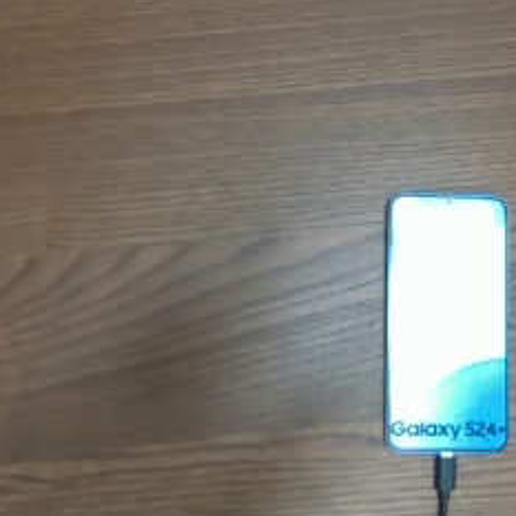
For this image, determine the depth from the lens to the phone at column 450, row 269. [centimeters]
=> 44.8 cm
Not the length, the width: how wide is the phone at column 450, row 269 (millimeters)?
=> 76 mm
